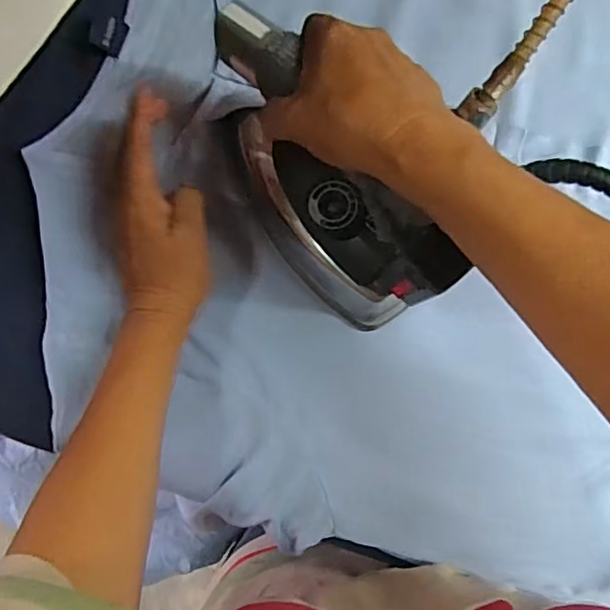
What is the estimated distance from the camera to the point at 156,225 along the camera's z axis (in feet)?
1.210

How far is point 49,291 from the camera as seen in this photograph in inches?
16.11

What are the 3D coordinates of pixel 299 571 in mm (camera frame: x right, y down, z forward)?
(-4, 234, 481)

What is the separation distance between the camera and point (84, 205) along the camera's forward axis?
1.403 ft

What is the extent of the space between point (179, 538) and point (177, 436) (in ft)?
1.366

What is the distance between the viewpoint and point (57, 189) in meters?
0.425

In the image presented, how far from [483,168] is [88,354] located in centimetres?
29.3

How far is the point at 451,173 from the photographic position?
24.6 cm

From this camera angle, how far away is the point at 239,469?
400mm

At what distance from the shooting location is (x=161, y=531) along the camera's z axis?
744 mm

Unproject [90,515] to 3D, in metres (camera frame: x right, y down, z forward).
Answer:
(-0.114, 0.115, 0.309)

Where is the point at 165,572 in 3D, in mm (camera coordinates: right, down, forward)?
(-182, 358, 746)

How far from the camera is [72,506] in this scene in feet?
1.012

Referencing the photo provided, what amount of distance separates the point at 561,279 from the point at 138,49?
362mm

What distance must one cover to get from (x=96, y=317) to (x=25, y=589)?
0.193 m

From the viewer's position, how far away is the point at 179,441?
0.402 meters

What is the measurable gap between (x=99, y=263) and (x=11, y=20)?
181 millimetres
